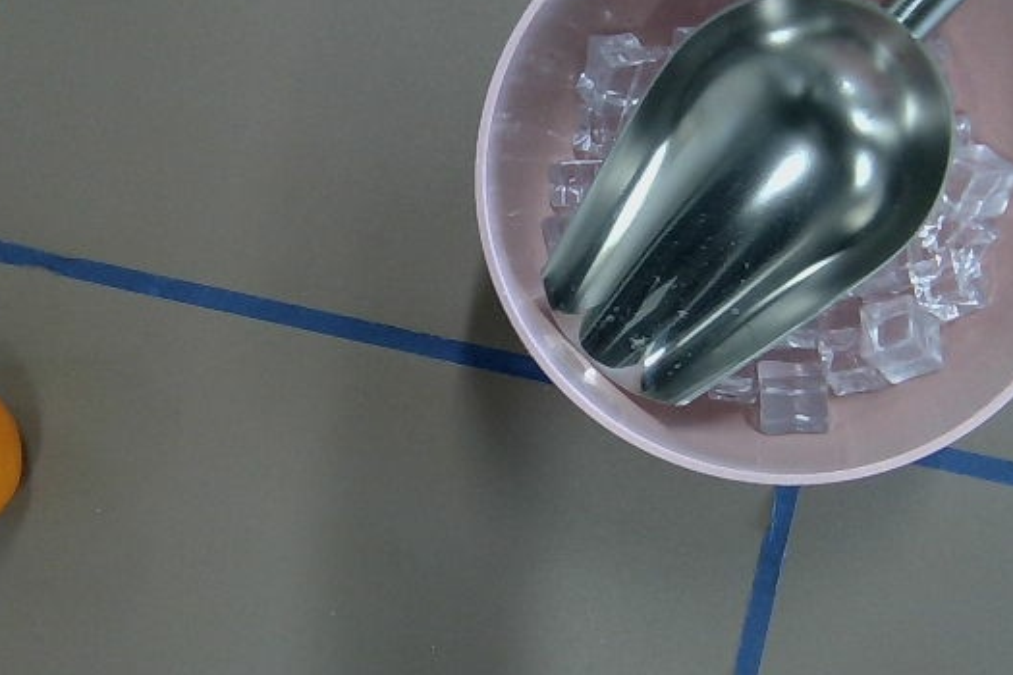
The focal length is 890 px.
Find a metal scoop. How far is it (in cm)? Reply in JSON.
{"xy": [780, 161], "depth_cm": 28.8}
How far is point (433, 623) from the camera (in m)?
0.39
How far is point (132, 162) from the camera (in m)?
0.41
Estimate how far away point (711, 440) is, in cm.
32.1
